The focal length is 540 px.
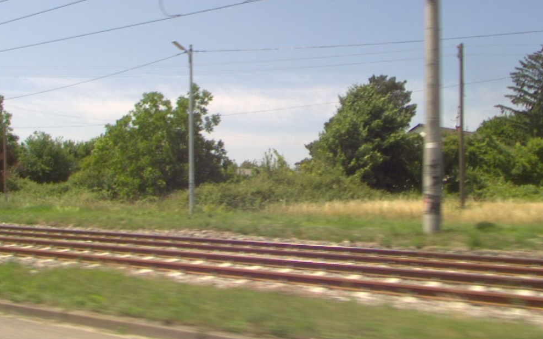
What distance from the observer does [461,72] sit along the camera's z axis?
31043mm

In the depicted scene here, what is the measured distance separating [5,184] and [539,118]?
71026 millimetres

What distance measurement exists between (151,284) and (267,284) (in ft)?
5.57

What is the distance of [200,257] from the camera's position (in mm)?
10749

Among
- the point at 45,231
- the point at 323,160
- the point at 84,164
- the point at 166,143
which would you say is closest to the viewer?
the point at 45,231

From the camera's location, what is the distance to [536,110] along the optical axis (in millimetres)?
79115

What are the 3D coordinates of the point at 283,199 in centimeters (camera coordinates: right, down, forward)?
(72, 181, 3365)

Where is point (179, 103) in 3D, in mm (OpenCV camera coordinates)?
(-6675, -4559, 39149)

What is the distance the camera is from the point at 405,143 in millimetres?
47645

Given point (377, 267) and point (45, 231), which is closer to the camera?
point (377, 267)

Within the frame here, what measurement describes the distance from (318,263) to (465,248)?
14.3 feet

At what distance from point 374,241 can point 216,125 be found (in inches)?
1107

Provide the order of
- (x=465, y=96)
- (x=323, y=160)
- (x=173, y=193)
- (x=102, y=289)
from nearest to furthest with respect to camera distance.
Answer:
(x=102, y=289), (x=465, y=96), (x=173, y=193), (x=323, y=160)

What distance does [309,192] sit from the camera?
116 feet

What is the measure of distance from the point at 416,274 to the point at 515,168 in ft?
182

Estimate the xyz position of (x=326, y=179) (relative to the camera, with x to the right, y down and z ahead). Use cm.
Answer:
(392, 68, 3887)

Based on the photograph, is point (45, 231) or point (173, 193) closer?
point (45, 231)

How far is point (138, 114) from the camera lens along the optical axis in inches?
1509

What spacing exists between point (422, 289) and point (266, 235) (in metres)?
7.77

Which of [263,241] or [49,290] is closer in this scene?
[49,290]

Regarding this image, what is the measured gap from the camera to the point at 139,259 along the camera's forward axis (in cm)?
1083

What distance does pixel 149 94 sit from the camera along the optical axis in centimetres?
4087

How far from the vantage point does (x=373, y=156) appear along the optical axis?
152ft
